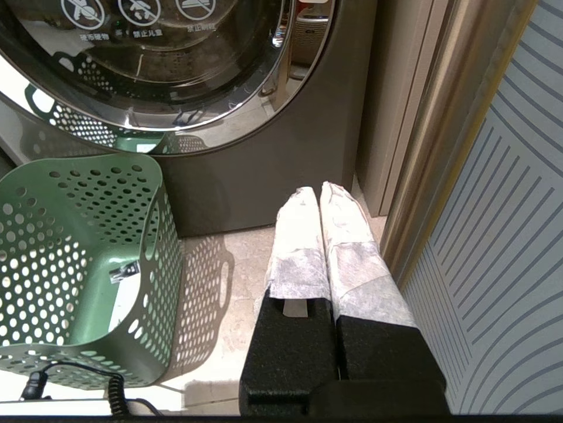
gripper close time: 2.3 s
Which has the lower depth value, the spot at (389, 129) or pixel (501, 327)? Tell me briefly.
Pixel (501, 327) is in front.
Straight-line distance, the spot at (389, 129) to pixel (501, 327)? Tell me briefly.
Roughly 50.5 cm in a straight line.
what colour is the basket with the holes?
The basket is green.
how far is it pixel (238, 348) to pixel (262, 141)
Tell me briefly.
About 41.8 cm apart.
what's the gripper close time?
2.3 s
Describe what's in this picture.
A gripper with white-wrapped fingertips points down at a pale floor in front of a dark front-loading laundry machine, with a perforated basket on the left and a line-patterned panel on the right.
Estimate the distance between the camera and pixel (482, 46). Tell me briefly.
24.9 cm, roughly.
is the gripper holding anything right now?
No, the gripper's fingers are closed together with nothing visible between them.
